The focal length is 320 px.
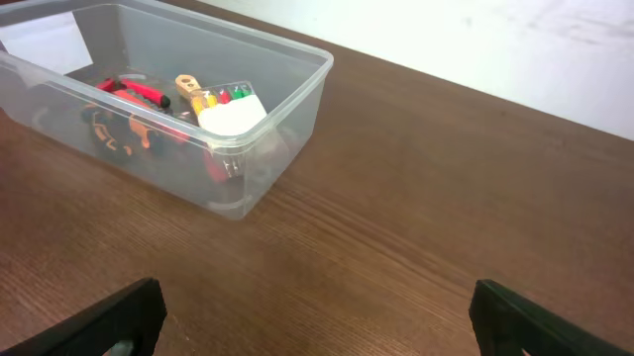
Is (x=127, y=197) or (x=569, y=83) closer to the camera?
(x=127, y=197)

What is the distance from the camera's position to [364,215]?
0.311 metres

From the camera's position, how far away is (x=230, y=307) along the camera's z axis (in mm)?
231

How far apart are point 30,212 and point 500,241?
1.381 feet

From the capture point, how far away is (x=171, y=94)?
0.426 meters

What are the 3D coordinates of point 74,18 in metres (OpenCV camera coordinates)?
(-0.280, -0.186, 0.372)

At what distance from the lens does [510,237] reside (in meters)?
0.312

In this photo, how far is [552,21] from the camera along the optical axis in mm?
460

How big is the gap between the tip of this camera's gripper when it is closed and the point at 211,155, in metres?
0.158

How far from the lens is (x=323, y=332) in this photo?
0.225 m

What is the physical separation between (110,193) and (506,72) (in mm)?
585

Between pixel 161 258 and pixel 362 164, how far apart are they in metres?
0.223

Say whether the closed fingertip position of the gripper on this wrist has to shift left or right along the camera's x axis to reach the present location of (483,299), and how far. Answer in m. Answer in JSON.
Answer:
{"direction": "right", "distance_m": 0.047}

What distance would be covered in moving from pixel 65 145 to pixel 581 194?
0.578m

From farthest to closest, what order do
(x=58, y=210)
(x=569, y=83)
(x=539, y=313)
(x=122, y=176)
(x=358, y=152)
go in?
(x=569, y=83) > (x=358, y=152) > (x=122, y=176) > (x=58, y=210) > (x=539, y=313)

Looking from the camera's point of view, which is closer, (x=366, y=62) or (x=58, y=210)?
(x=58, y=210)

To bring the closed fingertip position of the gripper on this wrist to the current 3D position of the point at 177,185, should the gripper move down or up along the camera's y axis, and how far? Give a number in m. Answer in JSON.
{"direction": "up", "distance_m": 0.027}

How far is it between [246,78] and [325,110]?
0.374ft

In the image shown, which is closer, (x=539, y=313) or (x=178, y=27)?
(x=539, y=313)

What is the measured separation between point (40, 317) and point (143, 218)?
9.4 centimetres

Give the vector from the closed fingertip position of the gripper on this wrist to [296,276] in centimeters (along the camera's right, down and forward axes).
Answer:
(-1.4, 4.4, 16.0)

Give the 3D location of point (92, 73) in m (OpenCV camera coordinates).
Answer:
(-0.288, -0.134, 0.414)

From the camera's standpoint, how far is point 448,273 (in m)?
0.273

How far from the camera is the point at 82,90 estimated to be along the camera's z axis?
240 millimetres

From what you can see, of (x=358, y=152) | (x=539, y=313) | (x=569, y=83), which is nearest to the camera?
(x=539, y=313)

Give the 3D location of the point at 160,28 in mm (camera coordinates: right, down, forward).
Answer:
(-192, -187, 400)

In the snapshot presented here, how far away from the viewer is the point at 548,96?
515mm
